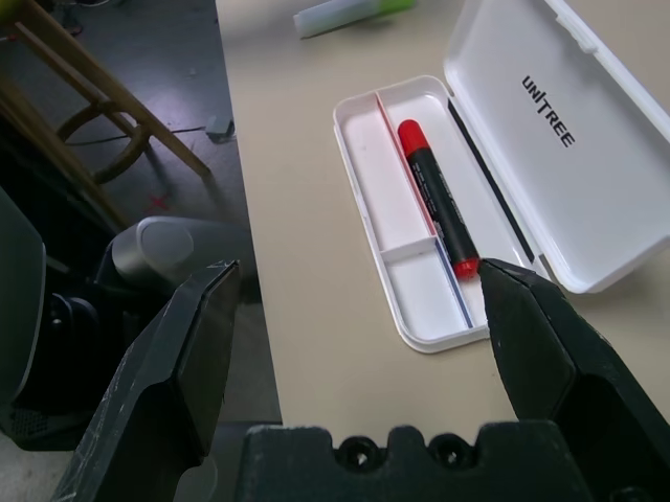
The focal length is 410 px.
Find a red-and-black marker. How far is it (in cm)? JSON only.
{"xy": [433, 188], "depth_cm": 26.0}
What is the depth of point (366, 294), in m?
0.252
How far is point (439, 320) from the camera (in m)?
0.233
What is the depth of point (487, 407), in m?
0.211
